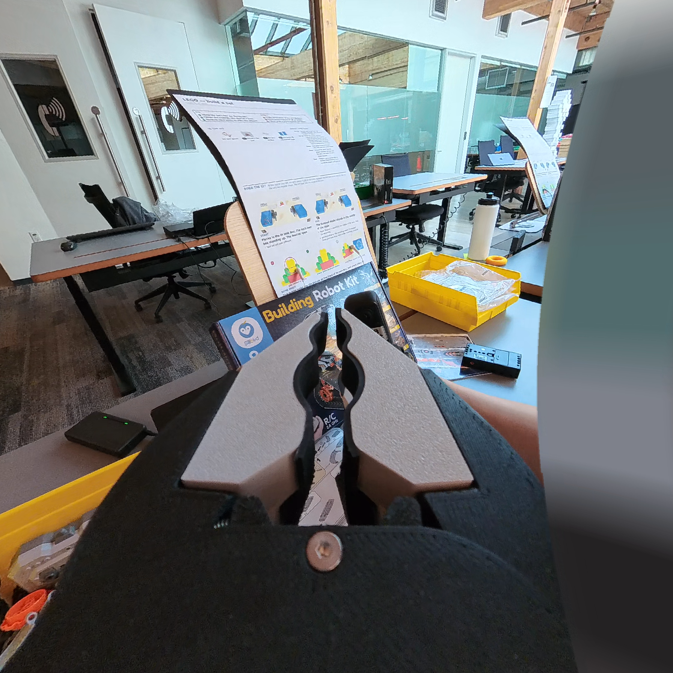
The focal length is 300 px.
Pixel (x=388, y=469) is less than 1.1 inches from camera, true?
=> Nope
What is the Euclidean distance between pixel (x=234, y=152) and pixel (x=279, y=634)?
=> 23.6 inches
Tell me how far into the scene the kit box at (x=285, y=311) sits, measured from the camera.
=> 18.6 inches
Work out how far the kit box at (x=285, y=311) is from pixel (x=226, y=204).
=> 54.4 inches
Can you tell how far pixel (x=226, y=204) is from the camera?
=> 62.4 inches
